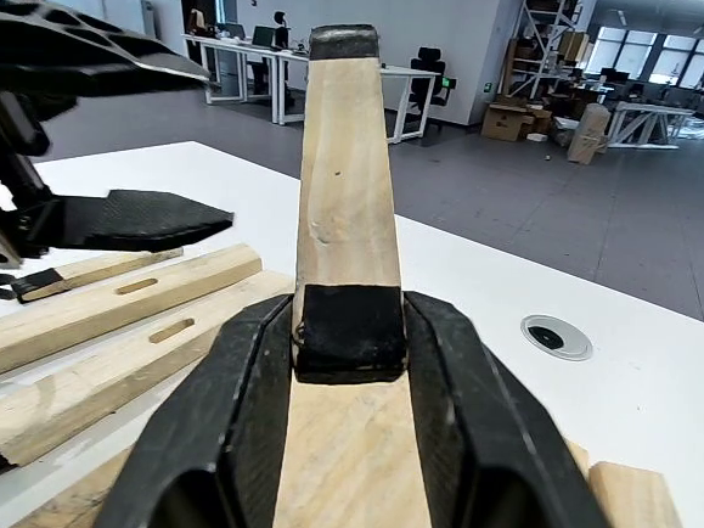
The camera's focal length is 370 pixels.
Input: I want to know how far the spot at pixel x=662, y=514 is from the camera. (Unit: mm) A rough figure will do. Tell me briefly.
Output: About 180 millimeters from the camera.
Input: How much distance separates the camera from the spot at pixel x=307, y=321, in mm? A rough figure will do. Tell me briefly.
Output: It's 93 millimeters away.
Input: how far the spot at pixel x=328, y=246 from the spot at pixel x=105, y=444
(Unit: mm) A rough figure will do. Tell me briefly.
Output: Roughly 196 millimeters in a straight line.
